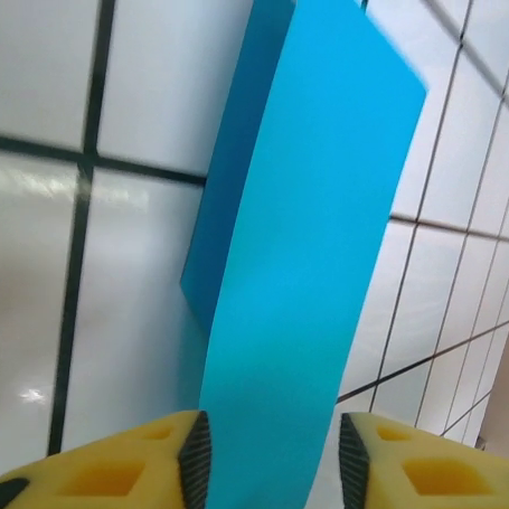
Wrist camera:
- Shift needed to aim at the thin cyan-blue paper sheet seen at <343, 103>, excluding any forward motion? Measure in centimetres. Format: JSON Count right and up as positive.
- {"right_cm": 2.2, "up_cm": 5.8}
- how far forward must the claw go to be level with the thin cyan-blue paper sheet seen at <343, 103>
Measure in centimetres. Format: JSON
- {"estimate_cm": 8.1}
